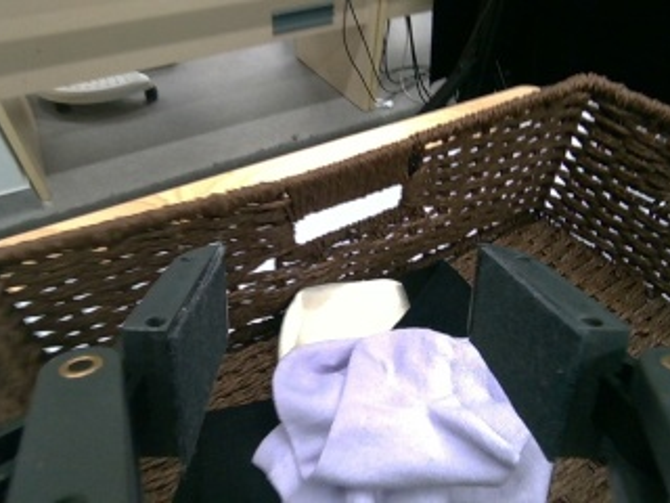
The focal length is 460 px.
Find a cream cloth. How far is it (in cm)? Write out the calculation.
Location: (344, 313)
Edge pixels: (281, 326), (405, 294)
Size in the image = sqrt((405 - 281)^2 + (326 - 294)^2) = 128 px
Actual size: about 8.3 cm
Distance from the camera = focal length * actual size / size in the image = 460 * 8.3 / 128 = 29.8 cm
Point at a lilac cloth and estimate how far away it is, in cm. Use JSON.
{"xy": [386, 420], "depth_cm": 21.5}
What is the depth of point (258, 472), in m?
0.227
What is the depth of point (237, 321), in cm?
28.3
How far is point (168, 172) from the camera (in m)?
1.513
